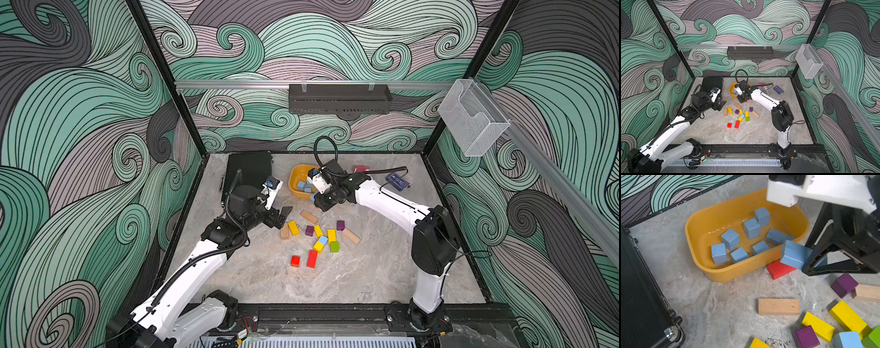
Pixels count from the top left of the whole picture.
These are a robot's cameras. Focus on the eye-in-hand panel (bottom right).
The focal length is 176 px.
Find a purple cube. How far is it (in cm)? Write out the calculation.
Position in the image: (805, 338)
Edge pixels: (795, 342), (815, 334)
Size in the image = √((815 − 795)² + (342 − 334)²) = 22 px
Real size ≈ 3.5 cm
Distance = focal length × real size / size in the image = 176 × 3.5 / 22 = 28.0 cm
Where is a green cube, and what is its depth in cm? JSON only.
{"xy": [879, 339], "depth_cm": 27.3}
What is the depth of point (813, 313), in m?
0.330
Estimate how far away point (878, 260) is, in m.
0.146
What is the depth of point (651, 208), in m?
0.517
